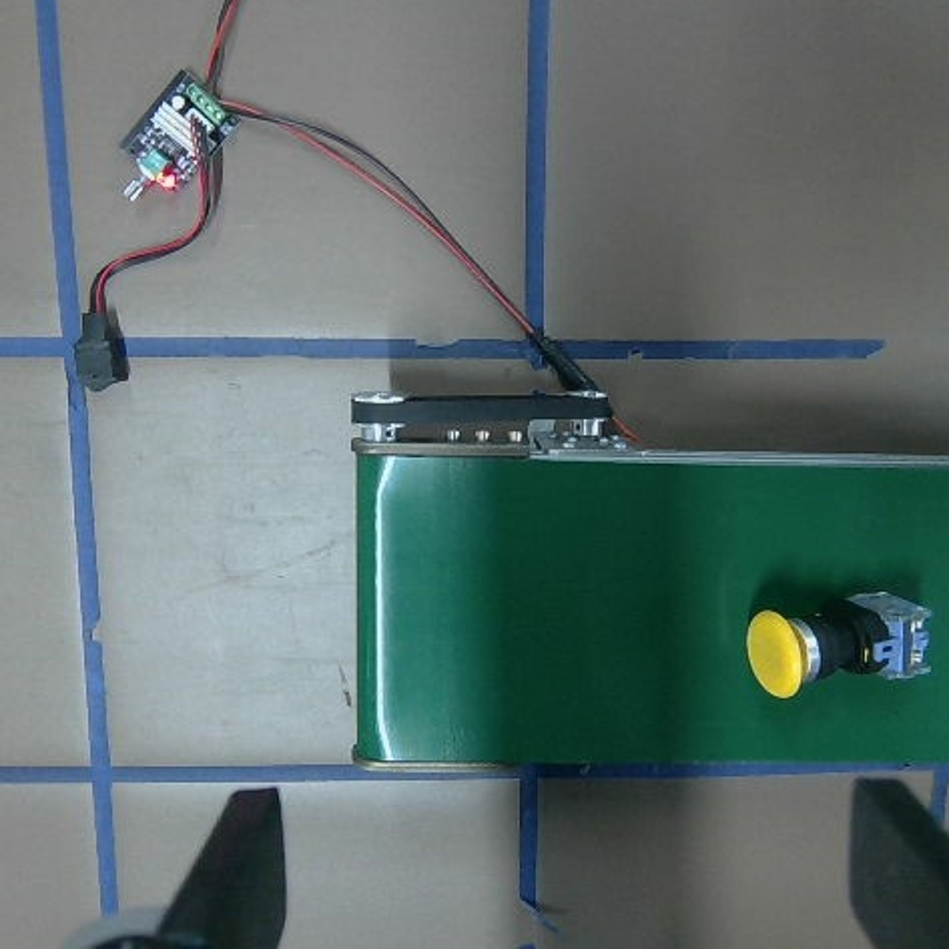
The actual length of the black connector located at (101, 348) is close to 3.8 cm.
The z-distance from the camera to the black connector located at (101, 348) is 46.5 cm.
